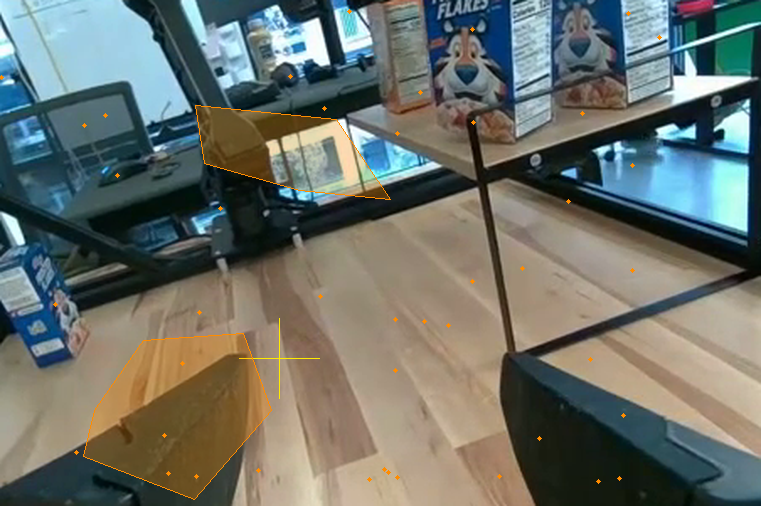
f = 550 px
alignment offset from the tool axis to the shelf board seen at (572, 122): right: 15.5 centimetres, up: 2.7 centimetres
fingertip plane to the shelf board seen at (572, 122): 29.4 centimetres
